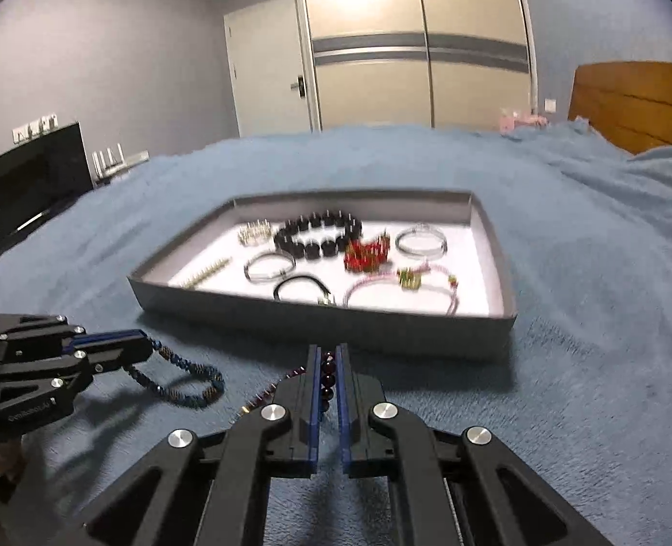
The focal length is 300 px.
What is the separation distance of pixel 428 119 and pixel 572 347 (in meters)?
2.33

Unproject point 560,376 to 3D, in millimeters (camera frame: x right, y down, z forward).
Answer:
(137, 61, 135)

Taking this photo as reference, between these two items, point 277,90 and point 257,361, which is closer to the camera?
point 257,361

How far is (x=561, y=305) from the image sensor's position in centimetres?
17.8

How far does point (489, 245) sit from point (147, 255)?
377 millimetres

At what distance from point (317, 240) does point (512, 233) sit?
20.5 centimetres

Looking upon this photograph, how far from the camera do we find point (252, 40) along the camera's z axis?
7.761ft

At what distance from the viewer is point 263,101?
2.75 metres

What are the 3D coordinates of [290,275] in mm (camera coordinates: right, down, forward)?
(-38, 2, 249)

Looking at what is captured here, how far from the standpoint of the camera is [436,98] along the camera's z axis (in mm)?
1921

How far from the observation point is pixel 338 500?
105 mm

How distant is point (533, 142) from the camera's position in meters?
0.81

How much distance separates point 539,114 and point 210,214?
2.48 metres

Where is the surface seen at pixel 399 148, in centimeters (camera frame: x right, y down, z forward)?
(17.4, -33.6, 74.6)

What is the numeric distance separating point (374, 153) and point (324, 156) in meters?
0.13

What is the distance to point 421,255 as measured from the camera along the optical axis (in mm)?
257

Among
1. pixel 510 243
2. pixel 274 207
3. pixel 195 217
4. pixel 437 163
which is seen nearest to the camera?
pixel 510 243

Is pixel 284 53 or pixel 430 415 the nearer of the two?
pixel 430 415

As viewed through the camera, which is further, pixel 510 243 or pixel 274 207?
pixel 274 207

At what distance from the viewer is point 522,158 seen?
0.66m

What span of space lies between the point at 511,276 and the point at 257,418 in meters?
0.22

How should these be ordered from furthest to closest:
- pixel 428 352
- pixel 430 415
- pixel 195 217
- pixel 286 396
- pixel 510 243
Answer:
pixel 195 217
pixel 510 243
pixel 428 352
pixel 430 415
pixel 286 396

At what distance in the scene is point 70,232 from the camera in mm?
465
